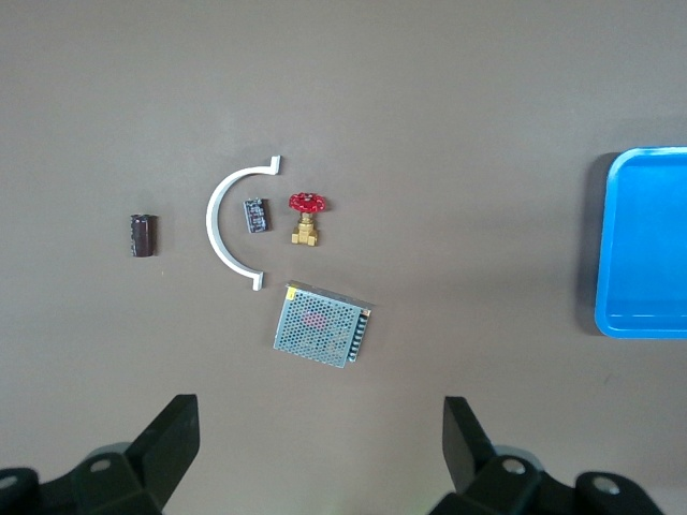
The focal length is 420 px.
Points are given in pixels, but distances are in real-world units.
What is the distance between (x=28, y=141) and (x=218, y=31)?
33.7 cm

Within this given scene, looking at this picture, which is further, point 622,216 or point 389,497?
point 389,497

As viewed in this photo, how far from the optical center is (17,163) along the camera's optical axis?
2.077 feet

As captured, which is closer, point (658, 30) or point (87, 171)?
point (658, 30)

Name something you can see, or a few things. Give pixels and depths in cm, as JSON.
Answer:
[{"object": "capacitor", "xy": [144, 236], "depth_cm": 61.9}]

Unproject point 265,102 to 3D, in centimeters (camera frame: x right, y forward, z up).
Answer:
(-11.6, 59.2, 22.8)

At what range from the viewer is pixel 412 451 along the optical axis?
0.675 meters

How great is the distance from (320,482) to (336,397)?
15.9cm

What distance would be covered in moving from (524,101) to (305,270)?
1.286ft

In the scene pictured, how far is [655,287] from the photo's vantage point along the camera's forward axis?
0.599 meters

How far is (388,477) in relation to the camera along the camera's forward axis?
68.7 cm

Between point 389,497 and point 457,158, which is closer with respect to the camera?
point 457,158

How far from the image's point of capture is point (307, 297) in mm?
600

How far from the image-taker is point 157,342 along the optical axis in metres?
0.672

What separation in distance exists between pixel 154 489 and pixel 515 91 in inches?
24.05

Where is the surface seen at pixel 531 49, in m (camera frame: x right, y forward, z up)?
(0.250, 0.557, 0.287)

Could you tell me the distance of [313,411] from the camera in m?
0.674

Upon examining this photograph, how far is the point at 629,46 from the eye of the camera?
0.548 metres
